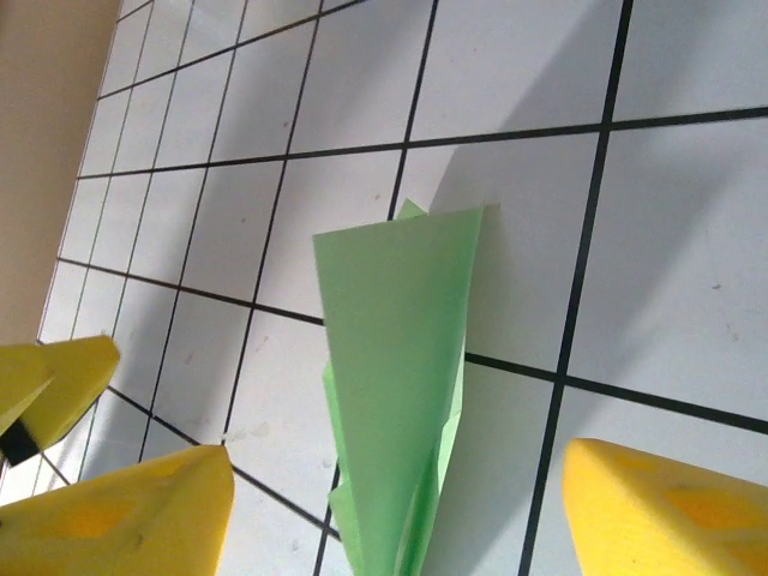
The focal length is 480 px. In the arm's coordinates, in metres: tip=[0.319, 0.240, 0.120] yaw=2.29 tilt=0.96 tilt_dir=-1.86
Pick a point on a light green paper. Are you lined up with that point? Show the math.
Light green paper: pixel (396, 276)
Going straight down, the gripper lands at: (569, 451)
Error right in the image ≈ -0.042 m
Error up in the image ≈ 0.065 m
Image right, in the arm's axes = (cos(yaw), sin(yaw)) = (cos(2.29), sin(2.29)) = (-0.659, 0.752)
Image up, in the arm's axes = (-sin(yaw), cos(yaw)) = (-0.752, -0.659)
Move = error right · image right + error up · image up = -0.042 · (-0.659, 0.752) + 0.065 · (-0.752, -0.659) = (-0.021, -0.074) m
Goal = tip + move = (0.319, 0.240) + (-0.021, -0.074) = (0.298, 0.166) m
Length of the move = √((-0.021)² + (-0.074)²) = 0.077 m
Lined up (within 0.02 m)? 0.077 ≥ 0.02, so no
